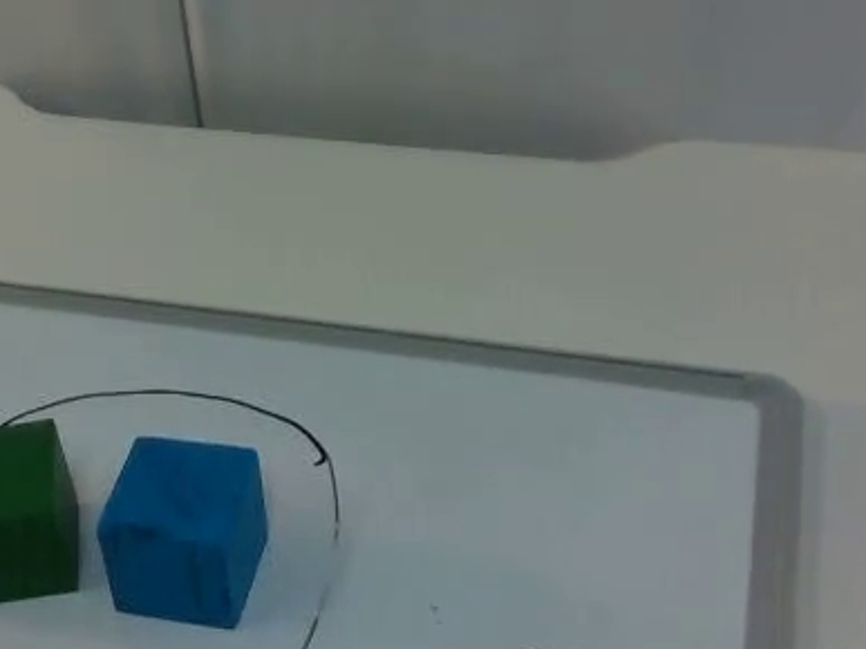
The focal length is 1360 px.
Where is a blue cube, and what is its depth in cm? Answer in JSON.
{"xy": [180, 527], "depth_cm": 49.0}
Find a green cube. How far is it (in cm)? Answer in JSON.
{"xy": [1, 515], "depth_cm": 50.4}
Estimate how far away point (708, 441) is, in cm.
57.6
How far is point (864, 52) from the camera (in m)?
0.70
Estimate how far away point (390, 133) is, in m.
0.81
